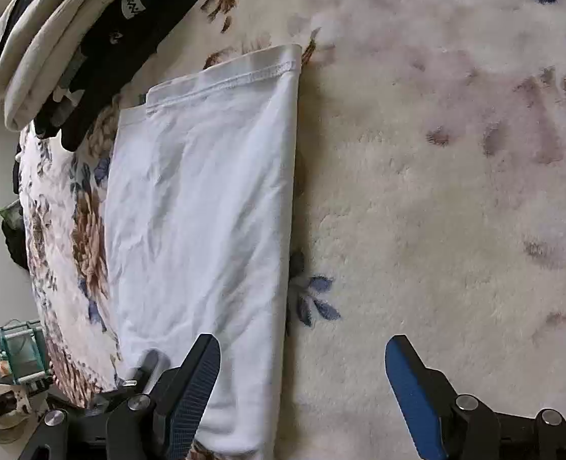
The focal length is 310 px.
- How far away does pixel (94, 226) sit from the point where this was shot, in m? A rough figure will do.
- About 0.39 m
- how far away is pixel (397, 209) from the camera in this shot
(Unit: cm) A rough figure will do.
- About 16 cm
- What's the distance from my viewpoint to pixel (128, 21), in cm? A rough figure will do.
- About 28 cm
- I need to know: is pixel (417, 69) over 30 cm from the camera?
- No
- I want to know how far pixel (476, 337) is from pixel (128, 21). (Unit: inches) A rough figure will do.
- About 17 in
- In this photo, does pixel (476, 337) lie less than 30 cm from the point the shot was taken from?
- Yes
